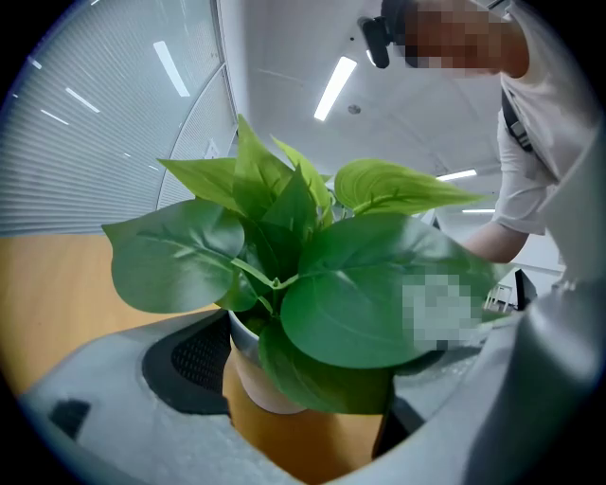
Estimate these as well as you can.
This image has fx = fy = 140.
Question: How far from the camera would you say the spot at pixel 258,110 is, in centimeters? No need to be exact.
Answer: Around 232 cm.

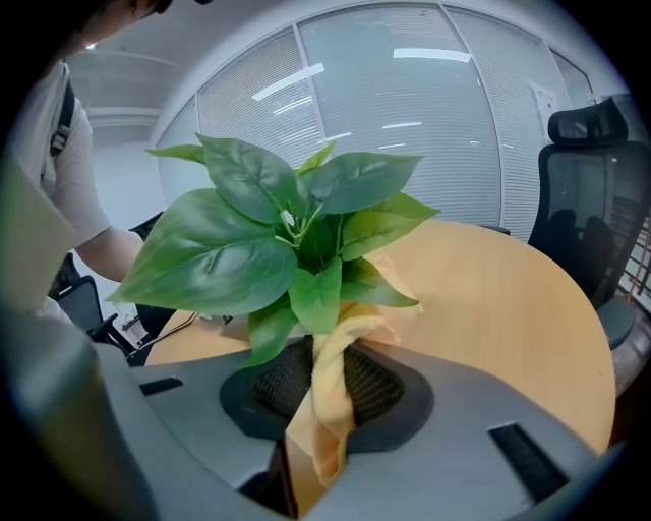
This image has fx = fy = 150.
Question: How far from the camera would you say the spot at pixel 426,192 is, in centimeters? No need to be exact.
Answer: Around 79 cm.

